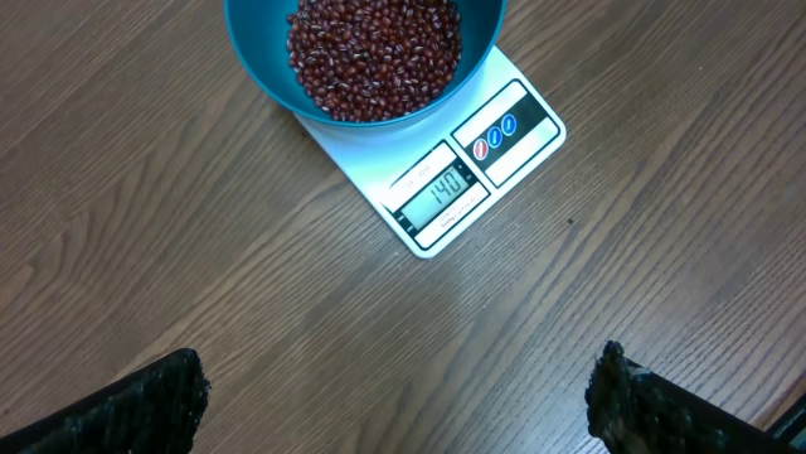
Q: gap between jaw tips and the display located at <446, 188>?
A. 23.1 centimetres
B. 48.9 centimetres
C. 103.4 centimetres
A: A
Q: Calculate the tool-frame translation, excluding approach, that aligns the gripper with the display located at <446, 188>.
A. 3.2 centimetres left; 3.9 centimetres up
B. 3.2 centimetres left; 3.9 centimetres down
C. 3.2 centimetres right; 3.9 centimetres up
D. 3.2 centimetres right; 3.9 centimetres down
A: D
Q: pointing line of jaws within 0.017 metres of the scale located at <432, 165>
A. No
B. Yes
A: A
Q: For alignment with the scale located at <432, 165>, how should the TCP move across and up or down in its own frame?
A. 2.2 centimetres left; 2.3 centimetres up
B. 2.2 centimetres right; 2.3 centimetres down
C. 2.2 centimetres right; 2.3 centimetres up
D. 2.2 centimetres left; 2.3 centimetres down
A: B
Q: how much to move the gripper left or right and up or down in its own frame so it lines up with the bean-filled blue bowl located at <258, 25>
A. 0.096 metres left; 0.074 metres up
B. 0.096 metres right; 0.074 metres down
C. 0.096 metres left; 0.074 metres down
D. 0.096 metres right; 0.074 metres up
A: A
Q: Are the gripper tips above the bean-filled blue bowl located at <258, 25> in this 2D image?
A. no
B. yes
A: A
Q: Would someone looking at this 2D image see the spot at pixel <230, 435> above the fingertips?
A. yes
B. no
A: B
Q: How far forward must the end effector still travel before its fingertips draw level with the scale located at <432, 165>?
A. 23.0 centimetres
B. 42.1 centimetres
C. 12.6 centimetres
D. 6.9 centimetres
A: A
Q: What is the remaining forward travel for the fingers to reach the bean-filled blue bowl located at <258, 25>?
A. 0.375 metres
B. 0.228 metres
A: B
